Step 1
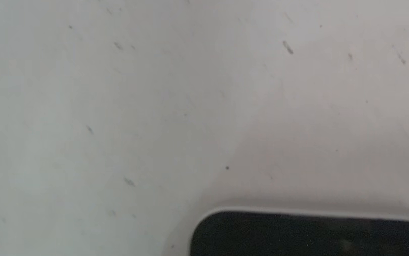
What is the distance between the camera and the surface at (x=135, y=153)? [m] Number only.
0.106

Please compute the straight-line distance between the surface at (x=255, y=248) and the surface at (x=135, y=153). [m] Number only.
0.044

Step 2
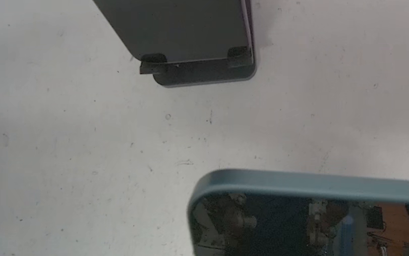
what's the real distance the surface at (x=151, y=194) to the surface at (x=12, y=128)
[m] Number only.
0.108

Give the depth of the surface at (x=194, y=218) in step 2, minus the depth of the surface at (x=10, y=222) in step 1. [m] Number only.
-0.025

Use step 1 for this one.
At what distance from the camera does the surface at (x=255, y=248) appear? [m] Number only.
0.088

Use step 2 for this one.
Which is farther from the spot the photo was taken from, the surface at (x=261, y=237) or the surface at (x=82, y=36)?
surface at (x=82, y=36)

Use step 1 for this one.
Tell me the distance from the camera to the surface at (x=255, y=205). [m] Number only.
0.094

